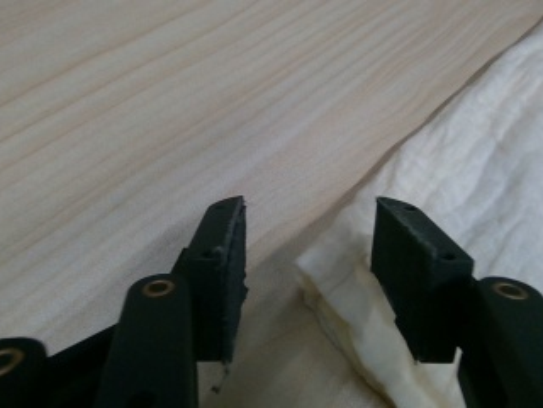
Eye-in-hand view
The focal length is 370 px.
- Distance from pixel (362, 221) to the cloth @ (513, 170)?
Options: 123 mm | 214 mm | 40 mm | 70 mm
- 70 mm
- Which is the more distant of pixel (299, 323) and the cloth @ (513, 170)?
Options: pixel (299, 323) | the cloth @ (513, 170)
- the cloth @ (513, 170)
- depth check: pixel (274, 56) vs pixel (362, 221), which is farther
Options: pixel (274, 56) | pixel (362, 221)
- pixel (274, 56)
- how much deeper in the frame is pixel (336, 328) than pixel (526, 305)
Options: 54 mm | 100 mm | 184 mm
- 54 mm
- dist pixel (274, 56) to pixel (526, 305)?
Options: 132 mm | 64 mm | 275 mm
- 132 mm
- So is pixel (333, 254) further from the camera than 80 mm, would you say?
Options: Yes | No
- Yes
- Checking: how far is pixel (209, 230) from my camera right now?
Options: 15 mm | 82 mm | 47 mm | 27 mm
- 82 mm
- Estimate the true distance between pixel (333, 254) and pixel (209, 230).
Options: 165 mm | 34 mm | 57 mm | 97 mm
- 57 mm
